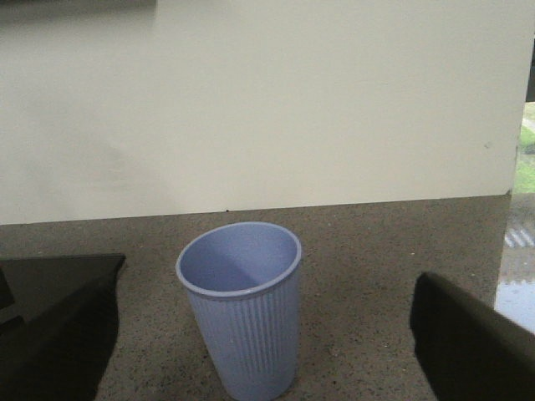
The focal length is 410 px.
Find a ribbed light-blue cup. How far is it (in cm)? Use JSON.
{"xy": [238, 271], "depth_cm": 30.9}
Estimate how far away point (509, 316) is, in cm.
33.8
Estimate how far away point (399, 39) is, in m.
0.452
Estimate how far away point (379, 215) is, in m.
0.508
